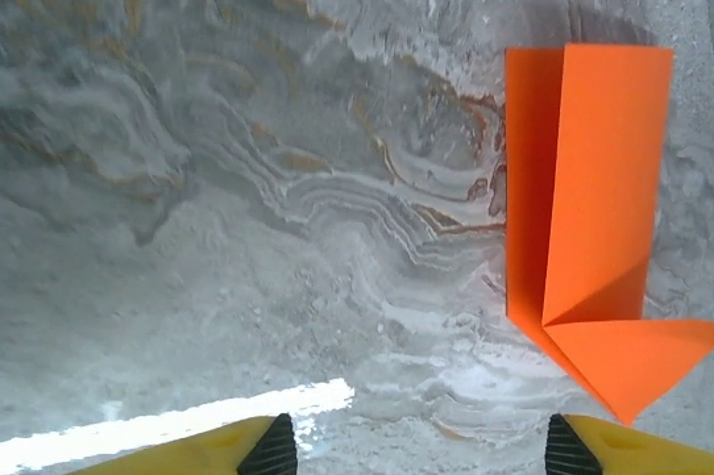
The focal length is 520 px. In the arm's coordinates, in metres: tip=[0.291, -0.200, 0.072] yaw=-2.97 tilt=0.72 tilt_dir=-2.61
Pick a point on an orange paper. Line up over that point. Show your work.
Orange paper: at (586, 104)
Where the gripper would land: (277, 341)
Gap right in the picture ≈ 0.108 m
Gap up in the picture ≈ 0.065 m
Picture right, in the arm's axes = (cos(yaw), sin(yaw)) = (cos(-2.97), sin(-2.97)) = (-0.985, -0.171)
Picture up, in the arm's axes = (-sin(yaw), cos(yaw)) = (0.171, -0.985)
Move = gap right × picture right + gap up × picture up = 0.108 × (-0.985, -0.171) + 0.065 × (0.171, -0.985) = (-0.095, -0.082) m
Goal = tip + move = (0.291, -0.200) + (-0.095, -0.082) = (0.196, -0.282) m
Length of the move = √((-0.095)² + (-0.082)²) = 0.125 m
Lined up to begin with (within 0.02 m)? 0.125 ≥ 0.02, so no
